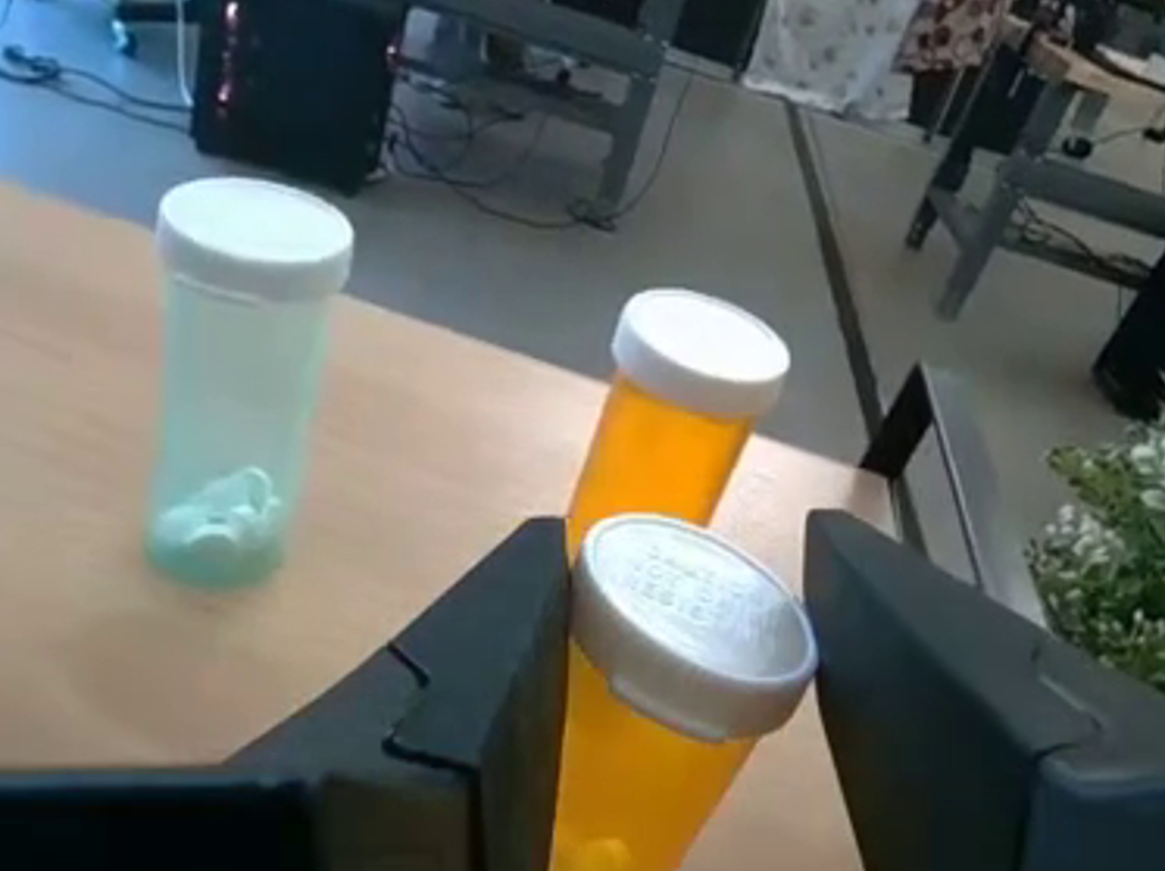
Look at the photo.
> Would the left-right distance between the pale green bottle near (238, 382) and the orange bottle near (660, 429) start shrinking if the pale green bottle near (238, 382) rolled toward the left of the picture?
No
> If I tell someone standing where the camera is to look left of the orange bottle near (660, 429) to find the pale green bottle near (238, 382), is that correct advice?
Yes
